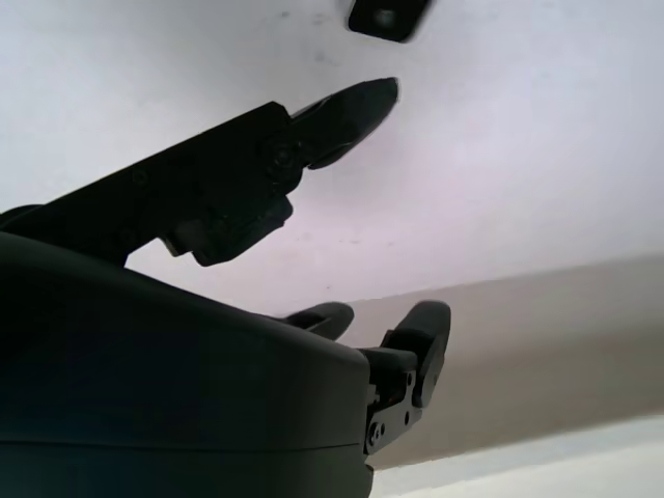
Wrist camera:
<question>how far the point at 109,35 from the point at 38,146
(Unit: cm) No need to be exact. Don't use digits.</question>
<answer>eleven centimetres</answer>
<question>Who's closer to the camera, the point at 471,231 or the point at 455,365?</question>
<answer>the point at 471,231</answer>
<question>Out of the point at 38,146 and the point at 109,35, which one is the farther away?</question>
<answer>the point at 38,146</answer>
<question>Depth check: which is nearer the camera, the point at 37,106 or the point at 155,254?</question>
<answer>the point at 37,106</answer>
